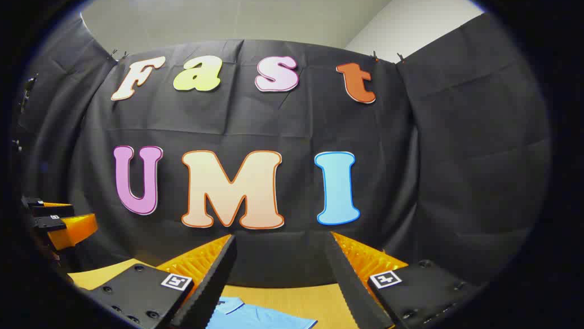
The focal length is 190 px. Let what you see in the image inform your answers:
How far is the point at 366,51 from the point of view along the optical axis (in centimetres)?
163.2

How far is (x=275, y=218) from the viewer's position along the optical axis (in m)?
0.567

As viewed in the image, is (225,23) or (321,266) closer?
(321,266)

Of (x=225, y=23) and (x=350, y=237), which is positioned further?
(x=225, y=23)

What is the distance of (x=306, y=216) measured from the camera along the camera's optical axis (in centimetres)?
58.5

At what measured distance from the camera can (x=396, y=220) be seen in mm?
642

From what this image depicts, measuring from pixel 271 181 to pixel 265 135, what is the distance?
0.200m

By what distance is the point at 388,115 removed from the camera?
79.4cm

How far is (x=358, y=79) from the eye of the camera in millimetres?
854

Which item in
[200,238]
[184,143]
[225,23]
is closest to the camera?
[200,238]

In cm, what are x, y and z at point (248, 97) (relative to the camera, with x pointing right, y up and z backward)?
(-17.9, 31.5, -69.5)

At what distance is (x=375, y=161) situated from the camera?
0.689 m

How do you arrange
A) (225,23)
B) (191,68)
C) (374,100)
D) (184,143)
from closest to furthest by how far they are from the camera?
(184,143) → (191,68) → (374,100) → (225,23)

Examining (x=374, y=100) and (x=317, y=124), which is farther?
(x=374, y=100)

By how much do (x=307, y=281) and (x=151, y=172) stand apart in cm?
72.5

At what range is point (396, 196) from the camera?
0.669 metres

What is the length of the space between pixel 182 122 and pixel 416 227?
1136mm

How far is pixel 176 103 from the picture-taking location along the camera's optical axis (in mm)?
601

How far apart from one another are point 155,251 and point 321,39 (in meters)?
3.207

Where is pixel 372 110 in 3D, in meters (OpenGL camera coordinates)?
(0.402, 0.295, -0.790)

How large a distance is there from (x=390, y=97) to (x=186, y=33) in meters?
2.464

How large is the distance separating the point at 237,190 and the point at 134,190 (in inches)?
16.41

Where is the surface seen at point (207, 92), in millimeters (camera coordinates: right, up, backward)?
(-358, 344, -655)
